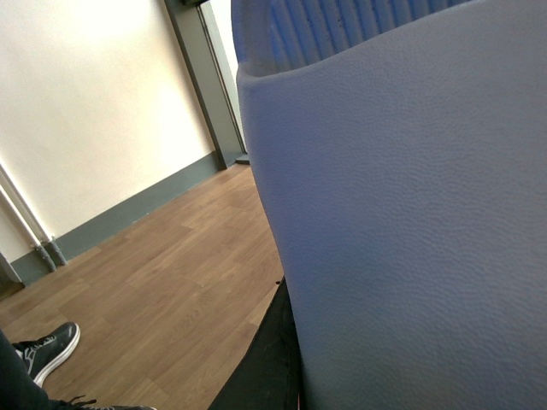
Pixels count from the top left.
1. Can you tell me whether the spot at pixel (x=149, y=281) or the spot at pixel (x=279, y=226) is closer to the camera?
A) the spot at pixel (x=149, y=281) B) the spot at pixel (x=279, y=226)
B) the spot at pixel (x=279, y=226)
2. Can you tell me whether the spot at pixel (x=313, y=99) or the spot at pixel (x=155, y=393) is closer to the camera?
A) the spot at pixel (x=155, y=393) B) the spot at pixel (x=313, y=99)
B) the spot at pixel (x=313, y=99)
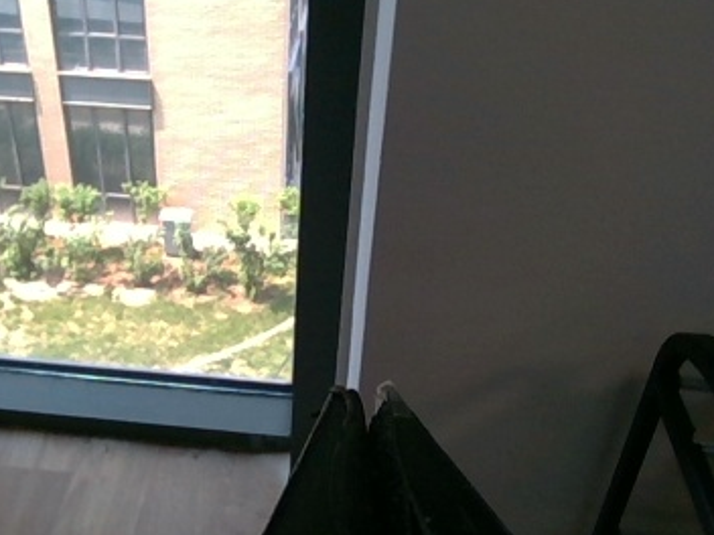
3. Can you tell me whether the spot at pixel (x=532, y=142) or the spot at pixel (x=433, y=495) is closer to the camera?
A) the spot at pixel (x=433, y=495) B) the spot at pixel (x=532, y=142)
A) the spot at pixel (x=433, y=495)
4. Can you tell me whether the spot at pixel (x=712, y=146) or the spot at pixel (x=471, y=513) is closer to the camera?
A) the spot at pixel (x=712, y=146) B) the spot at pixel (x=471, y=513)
B) the spot at pixel (x=471, y=513)
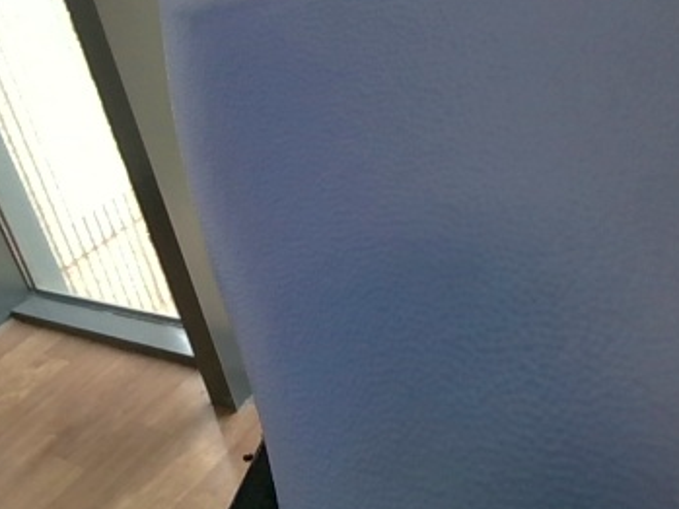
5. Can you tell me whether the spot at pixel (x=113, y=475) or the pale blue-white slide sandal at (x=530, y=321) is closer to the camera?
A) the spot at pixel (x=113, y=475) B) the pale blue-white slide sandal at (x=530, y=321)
B) the pale blue-white slide sandal at (x=530, y=321)
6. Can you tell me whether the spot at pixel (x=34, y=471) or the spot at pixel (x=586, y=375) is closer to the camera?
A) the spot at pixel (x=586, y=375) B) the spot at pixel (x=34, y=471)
A) the spot at pixel (x=586, y=375)
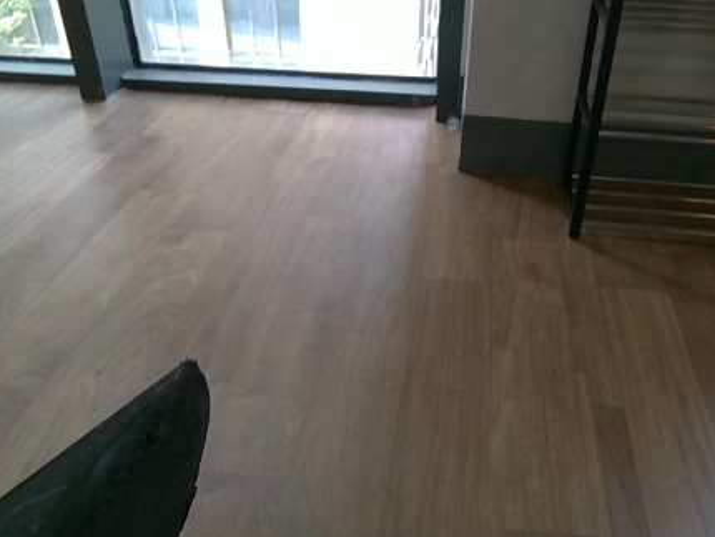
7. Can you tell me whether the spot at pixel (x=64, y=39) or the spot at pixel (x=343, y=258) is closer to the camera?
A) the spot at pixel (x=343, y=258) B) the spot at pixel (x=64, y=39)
A) the spot at pixel (x=343, y=258)
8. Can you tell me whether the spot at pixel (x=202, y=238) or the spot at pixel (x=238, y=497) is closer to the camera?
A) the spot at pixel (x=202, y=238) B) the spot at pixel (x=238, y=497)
B) the spot at pixel (x=238, y=497)
